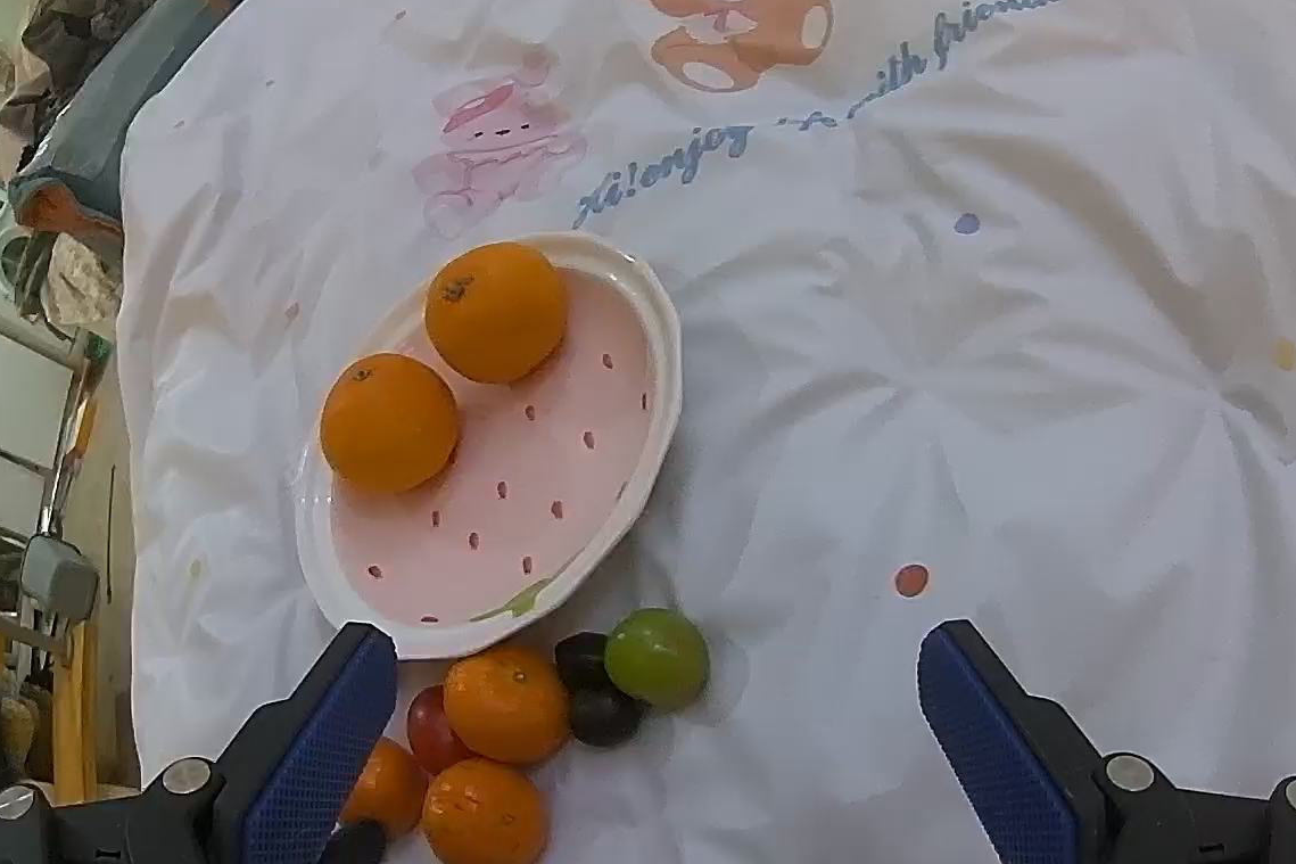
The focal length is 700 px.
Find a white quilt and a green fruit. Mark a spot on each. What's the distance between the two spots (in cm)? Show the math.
White quilt: at (1117, 243), depth ≈ 19.9 cm
Green fruit: at (657, 653), depth ≈ 20.8 cm
Gap in the image plane ≈ 20.8 cm
Depth gap = 20.8 − 19.9 = 0.9 cm
Distance = √(gap in the image plane² + depth gap²) = √(20.8² + 0.9²) = 20.8 cm
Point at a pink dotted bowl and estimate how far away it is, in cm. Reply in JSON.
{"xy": [460, 561], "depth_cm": 28.0}
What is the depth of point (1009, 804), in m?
0.076
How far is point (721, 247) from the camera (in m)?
0.280
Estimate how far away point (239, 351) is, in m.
0.409
